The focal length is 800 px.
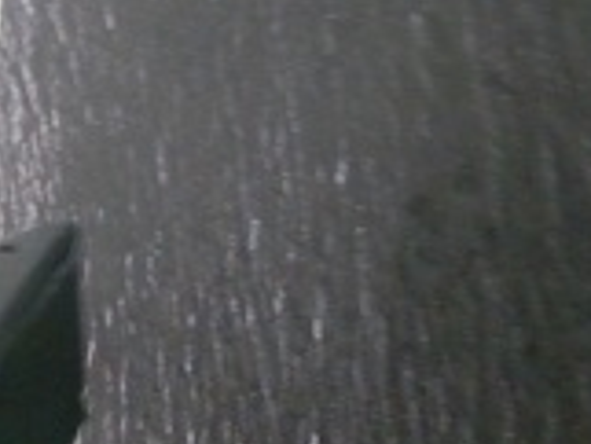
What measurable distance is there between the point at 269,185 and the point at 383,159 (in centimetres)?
3.3

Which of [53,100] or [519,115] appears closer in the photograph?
[519,115]

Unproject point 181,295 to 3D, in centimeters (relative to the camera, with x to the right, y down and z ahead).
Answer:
(-2.5, 1.6, 17.5)

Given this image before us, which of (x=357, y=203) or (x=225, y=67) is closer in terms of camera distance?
(x=357, y=203)

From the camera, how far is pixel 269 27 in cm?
14.5

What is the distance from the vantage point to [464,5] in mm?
103

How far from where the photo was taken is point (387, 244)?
123 millimetres

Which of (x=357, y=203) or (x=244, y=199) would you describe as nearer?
(x=357, y=203)

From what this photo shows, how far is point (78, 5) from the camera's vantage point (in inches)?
7.79

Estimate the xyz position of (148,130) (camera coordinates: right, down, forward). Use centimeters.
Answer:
(-3.4, -2.1, 18.3)

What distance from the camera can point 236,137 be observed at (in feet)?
0.518

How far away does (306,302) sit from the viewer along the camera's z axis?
14.1 centimetres

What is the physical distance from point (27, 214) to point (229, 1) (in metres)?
0.098

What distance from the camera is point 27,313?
8.7 cm

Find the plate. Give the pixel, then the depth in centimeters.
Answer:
[343,214], 13.2 centimeters

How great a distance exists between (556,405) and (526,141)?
3.1 cm

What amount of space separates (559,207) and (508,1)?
25 mm

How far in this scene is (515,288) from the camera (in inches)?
3.90
